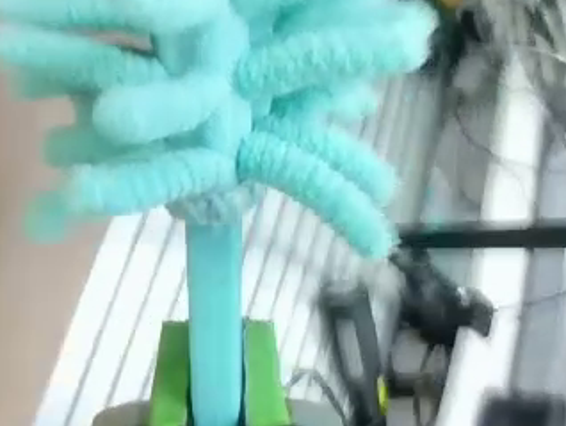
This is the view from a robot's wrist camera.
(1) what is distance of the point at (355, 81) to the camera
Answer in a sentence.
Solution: The photo places the point at (355, 81) at a depth of 10.4 centimetres.
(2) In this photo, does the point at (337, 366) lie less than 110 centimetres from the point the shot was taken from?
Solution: Yes.
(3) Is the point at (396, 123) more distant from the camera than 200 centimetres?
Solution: No.
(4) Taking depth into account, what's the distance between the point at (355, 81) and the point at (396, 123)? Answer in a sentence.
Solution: In the real scene, the point at (355, 81) and the point at (396, 123) are separated by 73.6 centimetres, point to point.
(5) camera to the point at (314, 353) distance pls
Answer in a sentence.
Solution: Relative to the camera, the point at (314, 353) sits at a depth of 68.4 centimetres.
